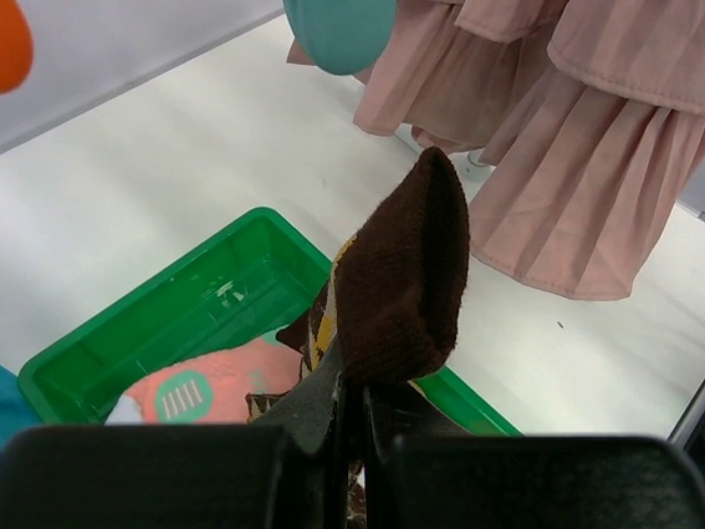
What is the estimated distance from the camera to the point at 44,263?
0.485 metres

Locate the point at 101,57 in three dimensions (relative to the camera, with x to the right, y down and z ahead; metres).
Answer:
(-0.311, -0.256, 0.609)

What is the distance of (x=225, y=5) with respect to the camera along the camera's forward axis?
0.687 meters

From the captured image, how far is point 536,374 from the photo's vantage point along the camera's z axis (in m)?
0.449

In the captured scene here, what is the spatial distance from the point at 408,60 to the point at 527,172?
5.11 inches

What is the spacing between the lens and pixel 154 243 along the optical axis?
0.504m

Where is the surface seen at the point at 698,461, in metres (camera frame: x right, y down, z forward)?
(0.296, 0.168, 0.403)

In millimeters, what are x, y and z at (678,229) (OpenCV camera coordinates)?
(373, -40, 549)

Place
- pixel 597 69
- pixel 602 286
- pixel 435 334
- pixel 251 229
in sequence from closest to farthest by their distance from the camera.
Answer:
pixel 435 334 < pixel 597 69 < pixel 602 286 < pixel 251 229

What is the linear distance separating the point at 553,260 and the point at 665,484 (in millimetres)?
267

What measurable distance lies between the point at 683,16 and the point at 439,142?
23.7cm

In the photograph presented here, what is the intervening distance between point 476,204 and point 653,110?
10.4cm

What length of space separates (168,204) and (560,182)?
41.1cm

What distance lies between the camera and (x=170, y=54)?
66.7 cm

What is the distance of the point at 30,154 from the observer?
558 mm

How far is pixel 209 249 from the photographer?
430 millimetres

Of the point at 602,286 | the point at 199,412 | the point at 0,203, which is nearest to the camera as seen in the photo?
the point at 602,286

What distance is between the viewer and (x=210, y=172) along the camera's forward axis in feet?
1.830

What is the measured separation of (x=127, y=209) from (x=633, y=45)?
0.482 m

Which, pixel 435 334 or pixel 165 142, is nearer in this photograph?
pixel 435 334

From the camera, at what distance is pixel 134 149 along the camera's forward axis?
570mm

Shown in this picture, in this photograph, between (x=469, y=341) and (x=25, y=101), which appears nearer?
(x=469, y=341)

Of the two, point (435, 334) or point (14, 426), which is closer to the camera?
point (435, 334)
